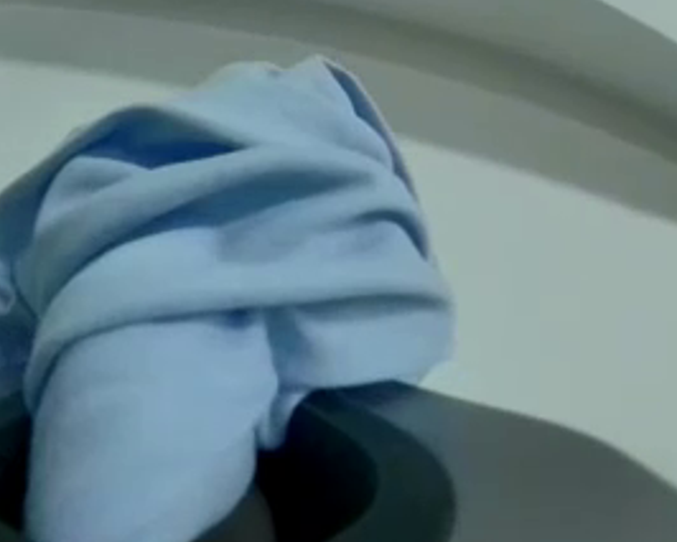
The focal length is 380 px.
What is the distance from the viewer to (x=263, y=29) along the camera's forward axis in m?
0.394

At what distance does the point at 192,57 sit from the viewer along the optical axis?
0.374 meters

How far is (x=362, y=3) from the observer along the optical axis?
40.2cm

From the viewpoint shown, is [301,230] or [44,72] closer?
[301,230]

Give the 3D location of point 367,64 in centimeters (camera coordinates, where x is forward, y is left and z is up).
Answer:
(43.0, -4.8, 23.6)

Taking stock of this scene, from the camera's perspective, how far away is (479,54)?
0.468m

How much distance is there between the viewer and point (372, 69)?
431 mm

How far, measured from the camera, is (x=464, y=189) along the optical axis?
467mm

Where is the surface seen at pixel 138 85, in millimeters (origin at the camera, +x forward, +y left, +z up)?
(360, 217, 210)

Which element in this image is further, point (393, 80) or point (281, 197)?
point (393, 80)

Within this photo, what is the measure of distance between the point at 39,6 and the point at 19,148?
20.9cm

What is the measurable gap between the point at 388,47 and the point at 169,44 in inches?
10.55

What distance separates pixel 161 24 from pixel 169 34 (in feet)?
0.061

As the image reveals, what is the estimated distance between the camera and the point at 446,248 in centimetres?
46.5

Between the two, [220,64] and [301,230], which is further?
[220,64]

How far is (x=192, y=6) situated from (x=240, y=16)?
0.063 m

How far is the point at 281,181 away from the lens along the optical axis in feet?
0.280

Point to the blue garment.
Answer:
(212,283)
